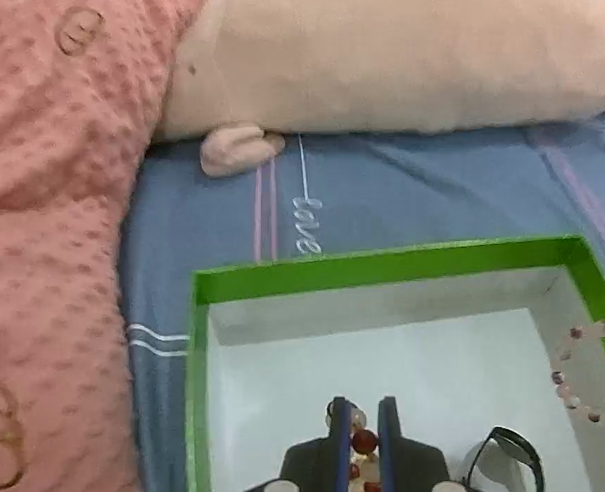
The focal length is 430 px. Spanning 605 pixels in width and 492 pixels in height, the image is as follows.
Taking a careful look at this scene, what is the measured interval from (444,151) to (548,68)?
15.5cm

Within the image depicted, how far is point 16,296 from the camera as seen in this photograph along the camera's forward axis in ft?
0.701

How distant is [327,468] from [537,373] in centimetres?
25.2

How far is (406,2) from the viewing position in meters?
0.366

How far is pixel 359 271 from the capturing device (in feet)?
0.879

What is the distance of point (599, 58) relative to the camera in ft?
1.237

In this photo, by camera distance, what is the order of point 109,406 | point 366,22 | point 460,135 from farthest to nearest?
point 460,135 > point 366,22 > point 109,406

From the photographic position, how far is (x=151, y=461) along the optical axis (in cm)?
24.1

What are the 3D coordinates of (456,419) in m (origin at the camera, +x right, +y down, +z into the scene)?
(0.101, 0.113, 0.252)

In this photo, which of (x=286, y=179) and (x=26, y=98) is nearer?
(x=26, y=98)

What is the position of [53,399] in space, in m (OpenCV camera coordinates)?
(-0.139, 0.077, 0.194)

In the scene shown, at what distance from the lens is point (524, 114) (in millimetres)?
430

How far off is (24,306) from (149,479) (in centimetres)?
13.2

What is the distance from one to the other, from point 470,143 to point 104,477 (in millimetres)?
460

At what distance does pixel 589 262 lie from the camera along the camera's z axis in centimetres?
25.3

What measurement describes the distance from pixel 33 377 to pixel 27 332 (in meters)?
0.027

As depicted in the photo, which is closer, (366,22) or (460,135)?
(366,22)

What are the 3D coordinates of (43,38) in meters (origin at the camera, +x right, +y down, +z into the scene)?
(-0.226, -0.184, 0.287)

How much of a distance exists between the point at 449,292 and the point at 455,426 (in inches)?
3.77

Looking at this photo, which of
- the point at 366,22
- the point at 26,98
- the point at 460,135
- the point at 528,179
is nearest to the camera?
the point at 26,98

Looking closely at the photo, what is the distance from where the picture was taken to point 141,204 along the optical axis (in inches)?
15.49

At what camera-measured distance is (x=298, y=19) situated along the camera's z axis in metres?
0.378
